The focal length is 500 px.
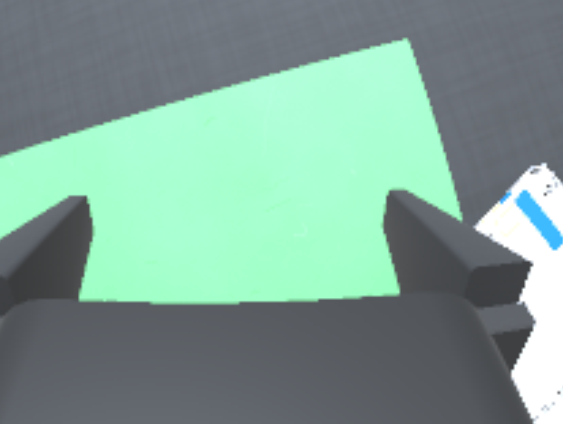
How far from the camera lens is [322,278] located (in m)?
0.234

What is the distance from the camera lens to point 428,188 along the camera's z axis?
0.231 metres

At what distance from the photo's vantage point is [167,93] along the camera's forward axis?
0.788 feet

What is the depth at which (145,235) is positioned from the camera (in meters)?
0.239

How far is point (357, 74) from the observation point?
0.232 metres
